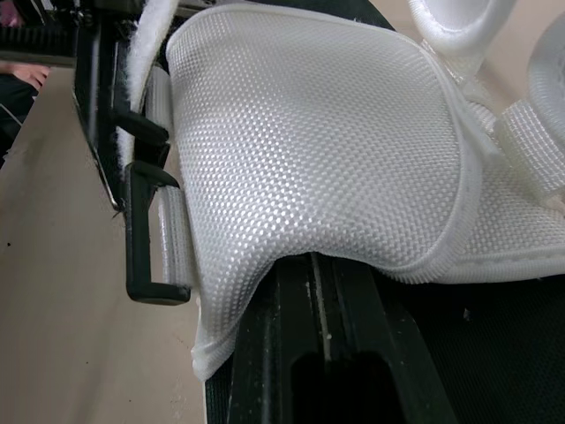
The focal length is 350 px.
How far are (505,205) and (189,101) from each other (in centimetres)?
8.6

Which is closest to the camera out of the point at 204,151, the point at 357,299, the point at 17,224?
the point at 357,299

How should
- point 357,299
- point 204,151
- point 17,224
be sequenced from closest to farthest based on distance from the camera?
1. point 357,299
2. point 204,151
3. point 17,224

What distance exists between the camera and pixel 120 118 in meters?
0.086

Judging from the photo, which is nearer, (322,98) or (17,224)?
(322,98)

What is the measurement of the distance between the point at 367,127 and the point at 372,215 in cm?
2.5

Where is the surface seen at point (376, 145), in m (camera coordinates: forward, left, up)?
(0.077, -0.021, 0.015)

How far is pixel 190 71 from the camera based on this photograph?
96mm

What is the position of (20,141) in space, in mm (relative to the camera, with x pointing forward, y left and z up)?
(188, 142, 38)

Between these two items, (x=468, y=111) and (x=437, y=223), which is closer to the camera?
(x=437, y=223)

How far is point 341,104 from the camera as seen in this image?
84 mm

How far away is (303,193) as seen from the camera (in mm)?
65

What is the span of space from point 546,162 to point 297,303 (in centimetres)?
7.5

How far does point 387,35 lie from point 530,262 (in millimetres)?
82

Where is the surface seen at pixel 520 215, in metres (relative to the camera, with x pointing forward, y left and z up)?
(0.086, -0.060, -0.001)

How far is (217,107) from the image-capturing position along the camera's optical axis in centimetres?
8.6

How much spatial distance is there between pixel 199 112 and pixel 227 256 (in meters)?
0.042

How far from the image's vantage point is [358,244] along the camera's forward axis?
6.4 centimetres

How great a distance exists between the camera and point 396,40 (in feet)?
0.372

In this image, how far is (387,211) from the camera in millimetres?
67

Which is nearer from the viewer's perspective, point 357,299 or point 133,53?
point 357,299

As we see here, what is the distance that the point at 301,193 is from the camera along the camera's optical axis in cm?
6.5

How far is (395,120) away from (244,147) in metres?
0.039
